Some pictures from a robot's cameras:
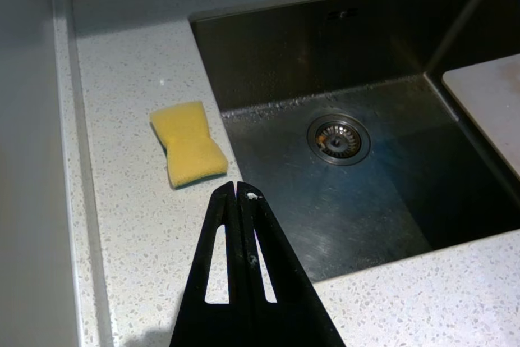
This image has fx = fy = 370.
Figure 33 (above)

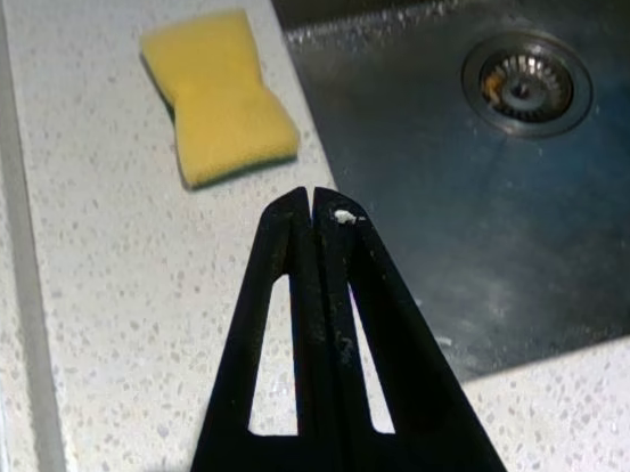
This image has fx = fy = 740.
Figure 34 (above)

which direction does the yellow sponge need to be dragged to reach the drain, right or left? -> right
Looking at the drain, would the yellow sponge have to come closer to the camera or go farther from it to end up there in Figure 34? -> farther
